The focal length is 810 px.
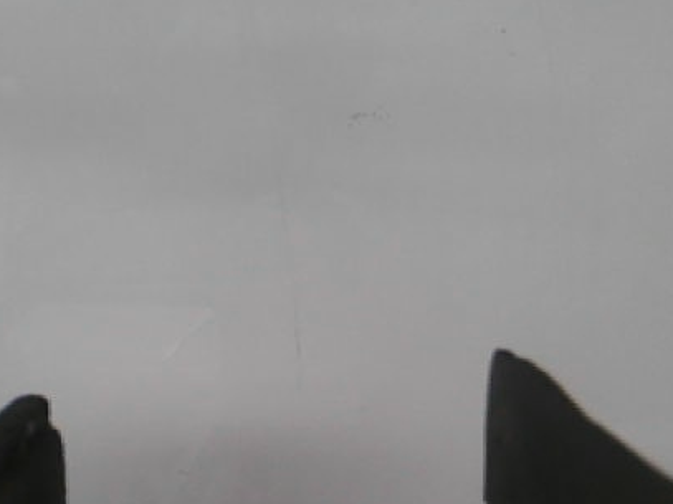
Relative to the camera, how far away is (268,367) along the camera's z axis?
0.333 metres

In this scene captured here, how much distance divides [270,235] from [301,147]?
37 millimetres

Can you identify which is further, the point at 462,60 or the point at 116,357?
the point at 116,357

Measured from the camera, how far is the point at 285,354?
0.331 m

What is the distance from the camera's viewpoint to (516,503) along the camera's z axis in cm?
10.9

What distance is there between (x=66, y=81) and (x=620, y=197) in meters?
0.201

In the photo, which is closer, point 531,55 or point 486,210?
point 531,55

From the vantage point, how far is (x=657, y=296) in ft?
1.056

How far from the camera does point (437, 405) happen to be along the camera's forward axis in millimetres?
343

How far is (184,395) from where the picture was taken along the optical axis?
0.339 meters

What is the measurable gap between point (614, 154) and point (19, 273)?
22.6 cm

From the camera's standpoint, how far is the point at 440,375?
1.104ft

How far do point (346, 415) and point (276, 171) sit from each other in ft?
0.368

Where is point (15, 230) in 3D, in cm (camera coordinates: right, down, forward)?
(-12.3, -0.8, 30.3)

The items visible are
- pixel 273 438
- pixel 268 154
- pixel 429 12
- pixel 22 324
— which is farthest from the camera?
pixel 273 438

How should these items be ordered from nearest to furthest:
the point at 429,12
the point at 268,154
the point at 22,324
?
the point at 429,12
the point at 268,154
the point at 22,324

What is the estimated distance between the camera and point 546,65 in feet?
0.922

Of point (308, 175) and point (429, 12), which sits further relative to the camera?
point (308, 175)

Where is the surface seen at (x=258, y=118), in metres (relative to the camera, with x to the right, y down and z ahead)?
(-0.027, -0.048, 0.286)

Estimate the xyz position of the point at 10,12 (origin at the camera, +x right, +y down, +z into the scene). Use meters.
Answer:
(-0.110, -0.081, 0.267)

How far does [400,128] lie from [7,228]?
0.502ft

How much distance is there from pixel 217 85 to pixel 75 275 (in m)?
0.096

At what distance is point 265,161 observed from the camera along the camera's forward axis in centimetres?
29.3
